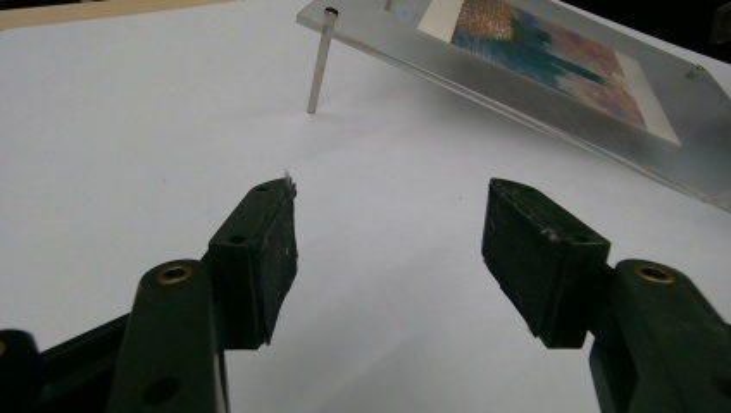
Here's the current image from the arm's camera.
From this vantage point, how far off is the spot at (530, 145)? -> 26.3 cm
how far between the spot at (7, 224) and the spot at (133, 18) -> 24.2 cm
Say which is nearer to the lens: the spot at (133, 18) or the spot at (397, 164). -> The spot at (397, 164)
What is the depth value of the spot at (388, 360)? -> 14.7 cm
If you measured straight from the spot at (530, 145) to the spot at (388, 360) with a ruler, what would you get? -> 18.9 cm
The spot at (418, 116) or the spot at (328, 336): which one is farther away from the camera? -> The spot at (418, 116)
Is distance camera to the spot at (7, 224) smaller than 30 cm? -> Yes
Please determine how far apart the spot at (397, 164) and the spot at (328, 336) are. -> 11.8 cm
